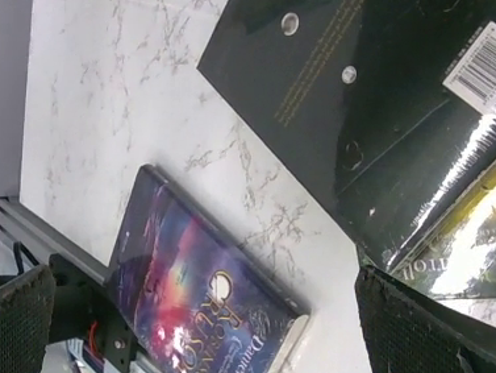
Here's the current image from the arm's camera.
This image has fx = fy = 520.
Query: As a diptych made by cutting this image in two, which panel shows the black book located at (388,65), right or left?
Result: Right.
Query: Which side edge of the image is the black book not close to, left or right?
Result: Left.
